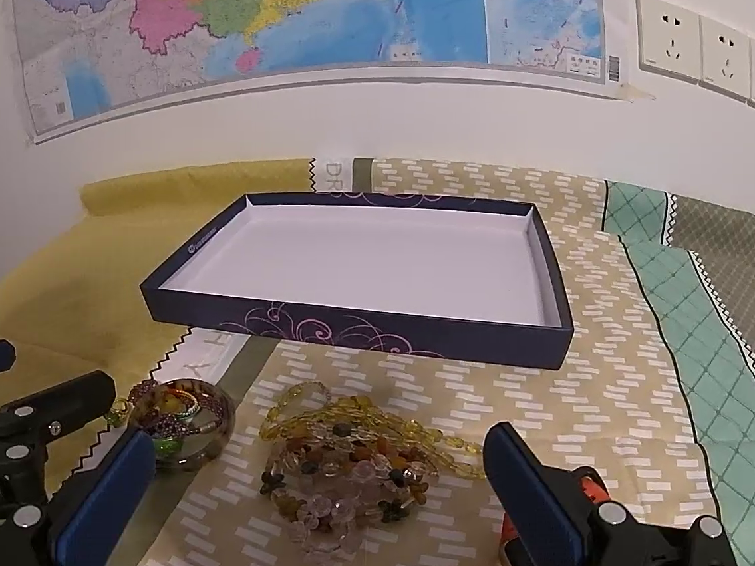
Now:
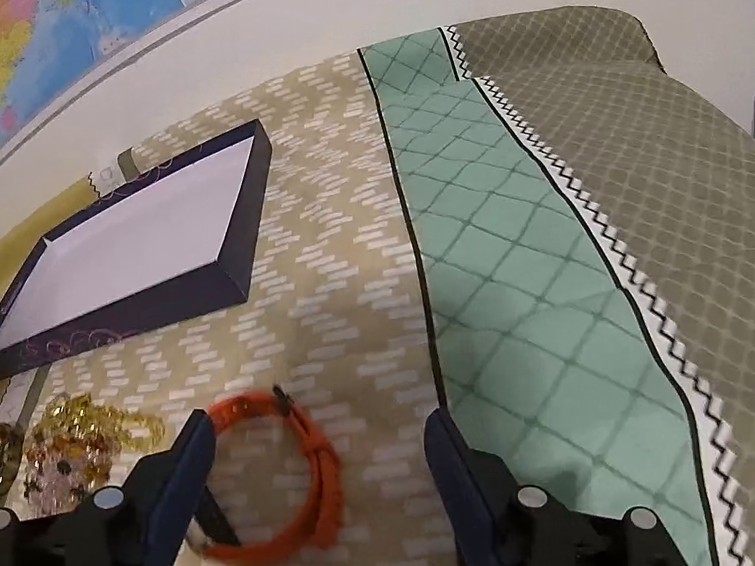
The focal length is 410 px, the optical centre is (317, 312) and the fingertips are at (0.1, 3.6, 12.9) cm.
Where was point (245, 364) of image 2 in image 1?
[577, 424]
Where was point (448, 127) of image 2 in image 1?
[677, 285]
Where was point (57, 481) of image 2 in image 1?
[371, 485]
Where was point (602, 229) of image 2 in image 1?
out of view
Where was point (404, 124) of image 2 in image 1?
[645, 268]
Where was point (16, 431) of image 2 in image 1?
[220, 399]
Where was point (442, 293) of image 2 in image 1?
[698, 414]
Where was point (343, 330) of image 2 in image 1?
[649, 420]
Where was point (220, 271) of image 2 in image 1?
[562, 340]
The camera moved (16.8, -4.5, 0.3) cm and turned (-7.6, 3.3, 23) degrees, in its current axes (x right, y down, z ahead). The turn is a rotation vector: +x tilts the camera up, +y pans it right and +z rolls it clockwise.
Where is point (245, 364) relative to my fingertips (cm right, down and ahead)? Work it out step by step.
Same point in image 1: (577, 424)
Lens distortion: too large to triangulate
Estimated depth ≈ 18.8 cm
Right of the camera = (x - centre x) × depth / focal length = (245 - 317) × 18.8 / 410 = -3.3 cm
Down from the camera = (y - centre y) × depth / focal length = (364 - 312) × 18.8 / 410 = 2.4 cm
From the fingertips = (right, down, depth) - fingertips = (-3.3, 2.4, 18.8) - (0.1, 3.6, 12.9) = (-3.4, -1.2, 5.9) cm
Between the fingers? no
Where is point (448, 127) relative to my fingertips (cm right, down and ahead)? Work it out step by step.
Same point in image 1: (677, 285)
Lens distortion: too large to triangulate
Estimated depth ≈ 25.4 cm
Right of the camera ≈ 9.0 cm
Down from the camera ≈ -12.9 cm
From the fingertips = (right, down, depth) - fingertips = (9.0, -12.9, 25.4) - (0.1, 3.6, 12.9) = (8.9, -16.5, 12.5) cm
Between the fingers? no
